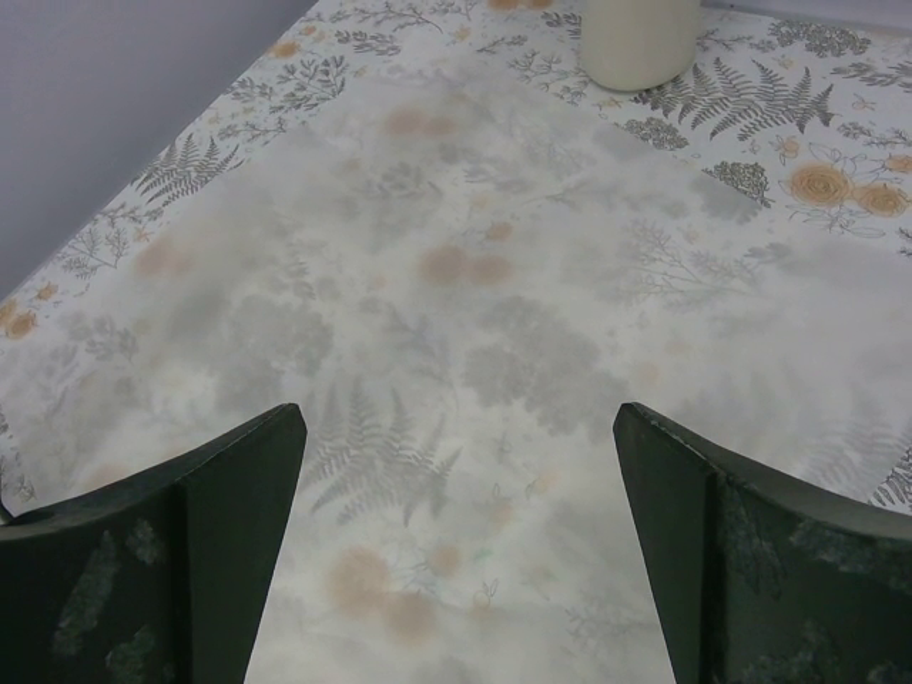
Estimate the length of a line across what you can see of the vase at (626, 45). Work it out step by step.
Physical size ≈ 9.4 cm
Edge pixels: (580, 45), (694, 45)
Size in pixels = 694 − 580 = 114 px
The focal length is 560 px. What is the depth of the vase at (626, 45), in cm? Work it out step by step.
Distance from the camera = focal length × physical size ÷ size in pixels = 560 × 9.4 ÷ 114 = 46.2 cm
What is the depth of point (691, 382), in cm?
35.7
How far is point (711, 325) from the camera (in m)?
0.37
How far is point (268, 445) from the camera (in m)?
0.12
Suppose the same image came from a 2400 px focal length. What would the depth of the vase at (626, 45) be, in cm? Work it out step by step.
Distance from the camera = focal length × physical size ÷ size in pixels = 2400 × 9.4 ÷ 114 = 197.9 cm
